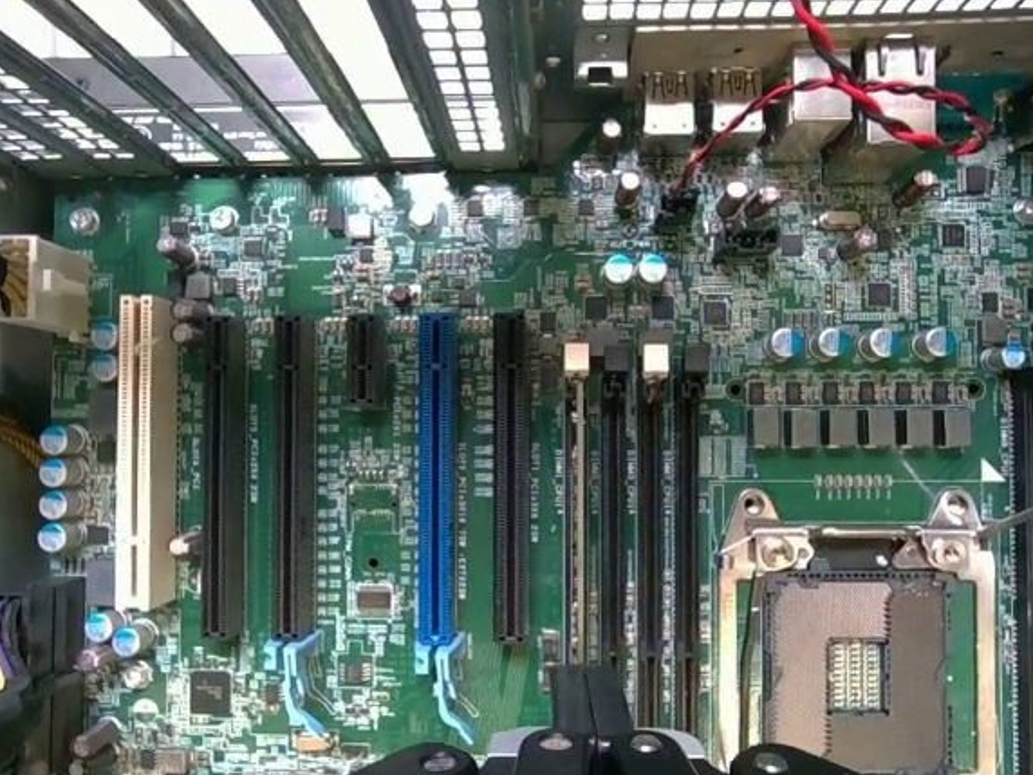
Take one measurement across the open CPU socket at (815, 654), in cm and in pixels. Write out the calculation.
Actual size ≈ 7.7 cm
Endpoints: (717, 654), (995, 654)
Size in pixels = 995 - 717 = 278 px
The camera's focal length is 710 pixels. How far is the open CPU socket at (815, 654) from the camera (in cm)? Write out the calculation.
Depth = focal length * actual size / size in pixels = 710 * 7.7 / 278 = 19.7 cm
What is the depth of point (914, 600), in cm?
19.6
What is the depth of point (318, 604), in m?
0.204
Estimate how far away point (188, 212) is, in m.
0.208
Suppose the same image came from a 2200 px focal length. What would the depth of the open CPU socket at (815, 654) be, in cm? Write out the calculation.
Depth = focal length * actual size / size in pixels = 2200 * 7.7 / 278 = 60.9 cm
